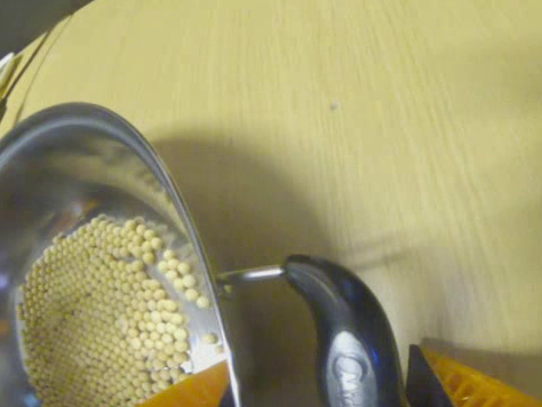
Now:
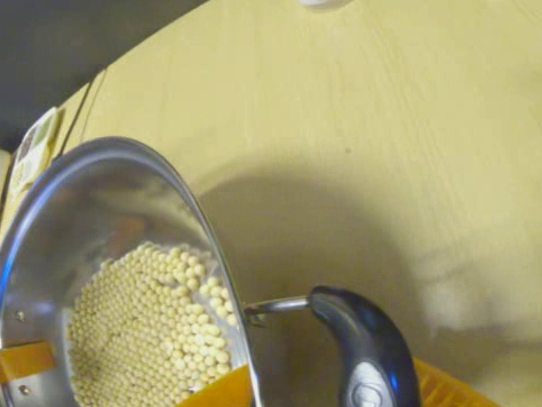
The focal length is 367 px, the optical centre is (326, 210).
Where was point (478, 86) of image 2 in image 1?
[490, 55]
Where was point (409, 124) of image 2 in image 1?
[407, 85]
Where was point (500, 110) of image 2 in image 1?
[514, 83]
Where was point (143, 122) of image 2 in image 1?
[106, 73]
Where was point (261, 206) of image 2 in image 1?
[215, 165]
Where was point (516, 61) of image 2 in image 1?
[534, 36]
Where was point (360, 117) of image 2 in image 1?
[348, 72]
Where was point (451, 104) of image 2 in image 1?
[457, 70]
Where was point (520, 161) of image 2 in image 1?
[534, 143]
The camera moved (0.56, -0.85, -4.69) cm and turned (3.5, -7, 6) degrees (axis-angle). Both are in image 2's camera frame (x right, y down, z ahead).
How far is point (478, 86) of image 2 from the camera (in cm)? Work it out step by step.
Same point in image 1: (490, 55)
Lens distortion: too large to triangulate
Estimated depth ≈ 23.7 cm
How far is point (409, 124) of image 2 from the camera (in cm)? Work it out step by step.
Same point in image 1: (407, 85)
Lens distortion: too large to triangulate
Estimated depth ≈ 25.1 cm
